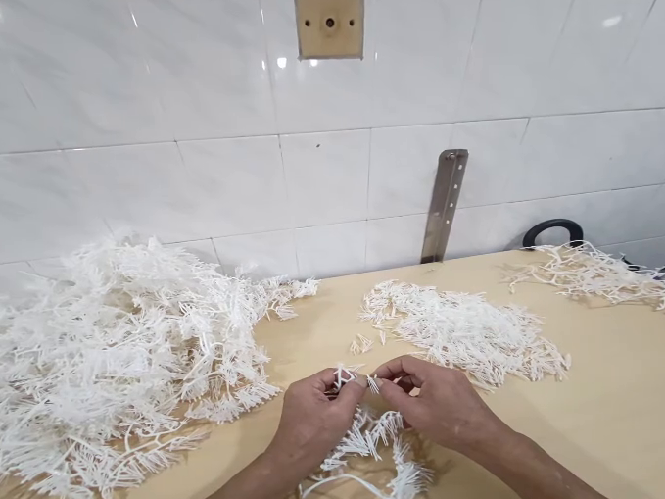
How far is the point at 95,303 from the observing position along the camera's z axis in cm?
38.6

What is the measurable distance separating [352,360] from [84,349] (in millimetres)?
345

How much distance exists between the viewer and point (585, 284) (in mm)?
593

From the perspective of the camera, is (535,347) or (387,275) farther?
(387,275)

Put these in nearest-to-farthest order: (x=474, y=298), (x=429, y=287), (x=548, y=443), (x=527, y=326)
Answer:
(x=548, y=443)
(x=527, y=326)
(x=474, y=298)
(x=429, y=287)

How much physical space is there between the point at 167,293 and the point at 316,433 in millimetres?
307

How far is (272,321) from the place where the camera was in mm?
512

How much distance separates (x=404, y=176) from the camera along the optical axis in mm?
596

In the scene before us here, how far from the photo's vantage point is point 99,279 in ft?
1.393

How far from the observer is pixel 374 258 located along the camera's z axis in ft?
2.236

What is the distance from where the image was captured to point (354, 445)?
26.9cm

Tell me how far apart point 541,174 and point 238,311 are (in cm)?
69.8

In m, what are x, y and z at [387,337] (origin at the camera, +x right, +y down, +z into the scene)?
(0.084, 0.180, 0.465)

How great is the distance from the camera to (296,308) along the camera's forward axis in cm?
55.3

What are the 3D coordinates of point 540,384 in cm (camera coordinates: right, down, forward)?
(26.4, 22.8, 38.3)

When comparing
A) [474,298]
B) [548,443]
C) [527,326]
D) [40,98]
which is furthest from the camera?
[474,298]

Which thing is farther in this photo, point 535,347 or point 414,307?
point 414,307

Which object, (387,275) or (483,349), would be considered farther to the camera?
(387,275)

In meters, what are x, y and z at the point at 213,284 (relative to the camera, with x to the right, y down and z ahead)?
(-0.169, 0.067, 0.426)

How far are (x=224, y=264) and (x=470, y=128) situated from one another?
536mm

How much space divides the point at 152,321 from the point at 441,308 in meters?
0.438

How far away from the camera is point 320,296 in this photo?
1.920ft

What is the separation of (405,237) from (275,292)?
312mm
